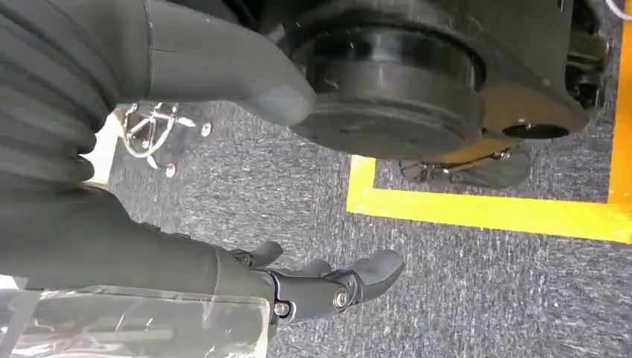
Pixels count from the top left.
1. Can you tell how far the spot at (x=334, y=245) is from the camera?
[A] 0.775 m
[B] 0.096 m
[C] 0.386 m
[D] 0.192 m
[A]
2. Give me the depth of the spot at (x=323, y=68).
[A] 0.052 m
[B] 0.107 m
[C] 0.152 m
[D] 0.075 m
[C]
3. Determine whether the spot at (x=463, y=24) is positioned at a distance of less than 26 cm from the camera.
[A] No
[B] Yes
[B]
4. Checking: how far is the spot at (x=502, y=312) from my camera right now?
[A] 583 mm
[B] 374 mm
[A]
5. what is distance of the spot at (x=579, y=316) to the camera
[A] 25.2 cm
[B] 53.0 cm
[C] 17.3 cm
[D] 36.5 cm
[B]
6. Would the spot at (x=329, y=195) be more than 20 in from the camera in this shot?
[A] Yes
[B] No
[A]
